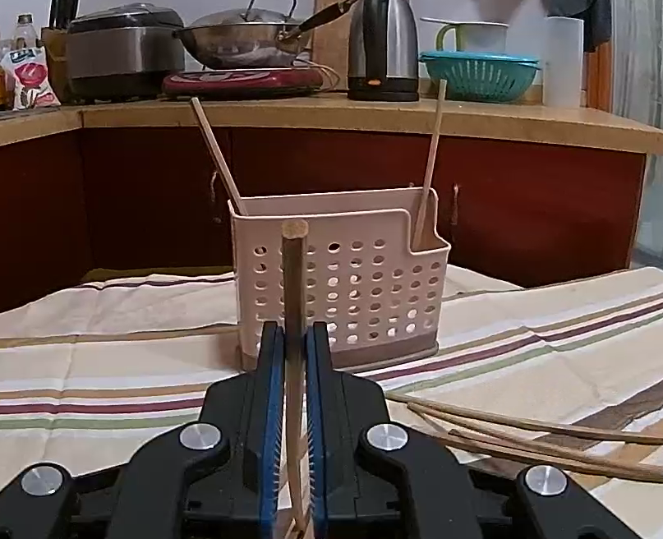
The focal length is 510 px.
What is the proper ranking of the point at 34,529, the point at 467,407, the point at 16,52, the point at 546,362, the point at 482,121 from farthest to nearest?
the point at 16,52 → the point at 482,121 → the point at 546,362 → the point at 467,407 → the point at 34,529

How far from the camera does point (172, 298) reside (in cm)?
58.2

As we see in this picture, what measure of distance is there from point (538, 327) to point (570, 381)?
10.0 centimetres

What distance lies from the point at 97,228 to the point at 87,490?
108.3 centimetres

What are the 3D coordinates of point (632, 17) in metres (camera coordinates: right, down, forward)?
(0.963, -0.747, 1.232)

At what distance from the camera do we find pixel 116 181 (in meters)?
0.970

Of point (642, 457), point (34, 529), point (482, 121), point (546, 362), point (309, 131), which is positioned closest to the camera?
point (34, 529)

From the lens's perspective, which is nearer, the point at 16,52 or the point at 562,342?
the point at 562,342

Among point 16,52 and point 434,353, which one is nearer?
point 434,353

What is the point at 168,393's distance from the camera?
1.291 feet

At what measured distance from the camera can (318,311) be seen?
40.6 centimetres

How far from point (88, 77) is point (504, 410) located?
109.1 cm

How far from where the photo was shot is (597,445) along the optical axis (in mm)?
331

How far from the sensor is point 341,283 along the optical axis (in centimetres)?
40.0

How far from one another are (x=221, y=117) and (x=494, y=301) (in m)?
0.572

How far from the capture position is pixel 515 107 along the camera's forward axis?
0.932m

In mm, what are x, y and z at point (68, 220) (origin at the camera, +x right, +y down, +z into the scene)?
(-542, -92, 941)

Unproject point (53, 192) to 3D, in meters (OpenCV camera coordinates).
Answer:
(-0.548, -0.142, 0.884)

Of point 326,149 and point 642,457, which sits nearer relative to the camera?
point 642,457

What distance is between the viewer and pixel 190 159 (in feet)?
2.973

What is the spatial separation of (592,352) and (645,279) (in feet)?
0.813

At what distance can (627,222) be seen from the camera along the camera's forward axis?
2.488 ft

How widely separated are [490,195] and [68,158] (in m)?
0.811
